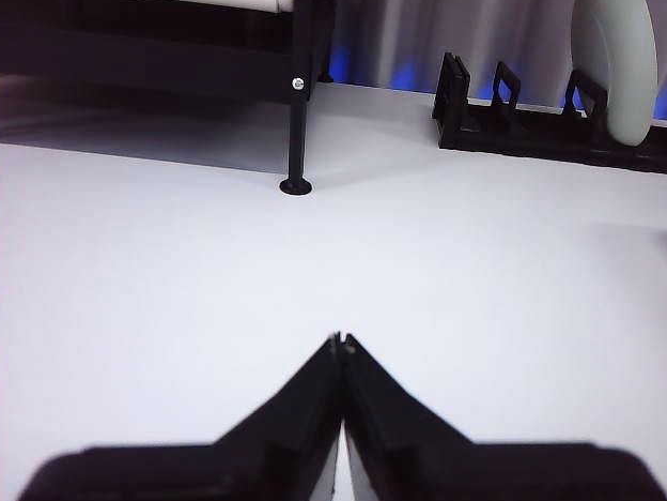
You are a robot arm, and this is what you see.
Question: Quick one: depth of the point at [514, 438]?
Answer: Looks like 241 mm.

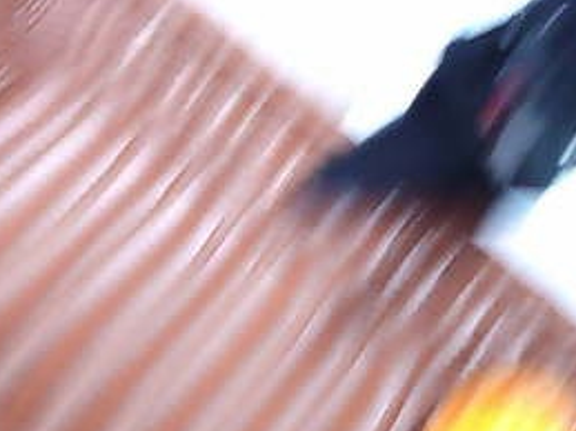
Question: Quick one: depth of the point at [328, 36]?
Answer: Looks like 660 mm.

